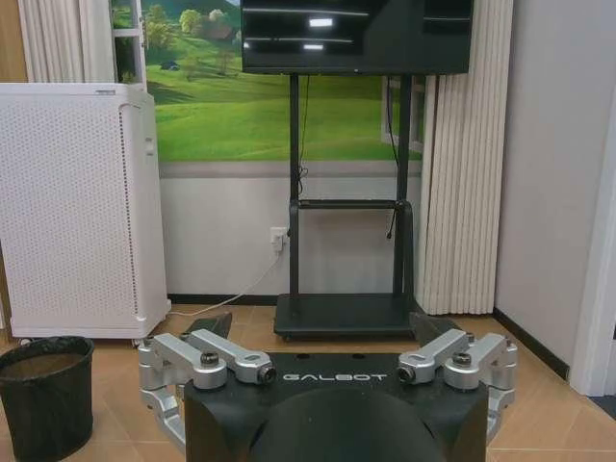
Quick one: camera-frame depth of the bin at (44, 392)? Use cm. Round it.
roughly 97 centimetres

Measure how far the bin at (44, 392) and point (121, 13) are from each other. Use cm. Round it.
roughly 169 centimetres

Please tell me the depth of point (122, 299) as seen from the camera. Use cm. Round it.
roughly 152 centimetres

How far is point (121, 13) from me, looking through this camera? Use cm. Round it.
roughly 179 centimetres

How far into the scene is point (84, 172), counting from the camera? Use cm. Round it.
roughly 142 centimetres

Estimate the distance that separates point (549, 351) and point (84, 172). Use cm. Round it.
roughly 193 centimetres

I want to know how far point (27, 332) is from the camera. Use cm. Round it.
roughly 156 centimetres

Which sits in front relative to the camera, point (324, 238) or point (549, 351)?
point (549, 351)

